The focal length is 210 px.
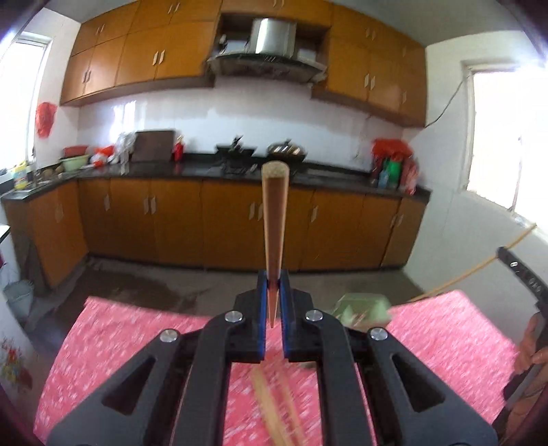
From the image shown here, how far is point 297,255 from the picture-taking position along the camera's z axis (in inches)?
63.97

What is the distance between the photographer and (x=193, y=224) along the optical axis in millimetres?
1417

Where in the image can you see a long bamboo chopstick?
(274, 220)

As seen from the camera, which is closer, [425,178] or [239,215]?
[239,215]

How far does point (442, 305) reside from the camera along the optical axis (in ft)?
1.668

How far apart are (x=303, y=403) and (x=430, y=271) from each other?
6.149 feet

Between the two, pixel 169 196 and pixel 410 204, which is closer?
pixel 169 196

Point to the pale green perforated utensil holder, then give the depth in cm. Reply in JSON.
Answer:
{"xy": [363, 307], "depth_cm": 33.2}

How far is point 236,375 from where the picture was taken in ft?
1.007

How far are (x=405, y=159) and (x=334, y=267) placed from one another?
1281 mm

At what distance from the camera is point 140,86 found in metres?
1.255

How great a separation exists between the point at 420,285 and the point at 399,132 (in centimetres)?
165.8

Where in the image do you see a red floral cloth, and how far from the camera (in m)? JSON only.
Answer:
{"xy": [120, 343], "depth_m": 0.294}

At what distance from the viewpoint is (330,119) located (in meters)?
1.797

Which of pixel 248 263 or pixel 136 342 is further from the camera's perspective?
pixel 248 263

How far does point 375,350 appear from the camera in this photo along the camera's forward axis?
6.0 cm

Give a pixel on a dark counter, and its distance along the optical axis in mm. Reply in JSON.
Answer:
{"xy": [206, 170], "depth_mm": 1428}

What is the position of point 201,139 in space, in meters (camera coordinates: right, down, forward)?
(-0.644, -0.764, 1.727)

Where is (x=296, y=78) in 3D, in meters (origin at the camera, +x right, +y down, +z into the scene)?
(0.202, -1.253, 1.492)

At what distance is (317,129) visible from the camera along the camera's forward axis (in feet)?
5.971

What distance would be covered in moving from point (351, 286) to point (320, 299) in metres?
0.347
